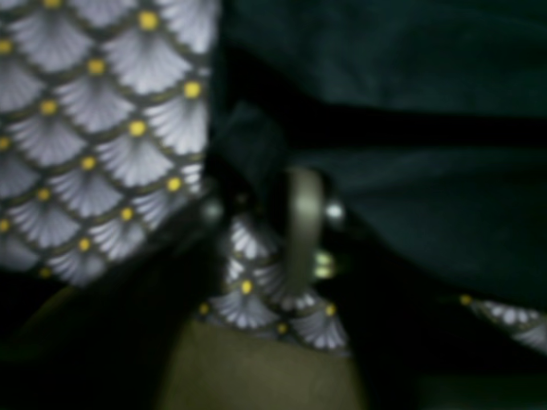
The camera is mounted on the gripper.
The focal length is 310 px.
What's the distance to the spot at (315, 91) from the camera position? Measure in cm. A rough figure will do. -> Roughly 12 centimeters.
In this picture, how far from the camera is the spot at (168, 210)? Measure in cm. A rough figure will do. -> Roughly 14 centimeters.
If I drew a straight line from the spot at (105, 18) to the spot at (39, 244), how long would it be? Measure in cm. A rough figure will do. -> Roughly 11 centimeters.
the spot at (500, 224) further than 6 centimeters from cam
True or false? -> True.
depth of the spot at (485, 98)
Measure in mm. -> Roughly 118 millimeters.
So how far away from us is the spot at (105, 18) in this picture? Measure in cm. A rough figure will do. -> Roughly 12 centimeters.
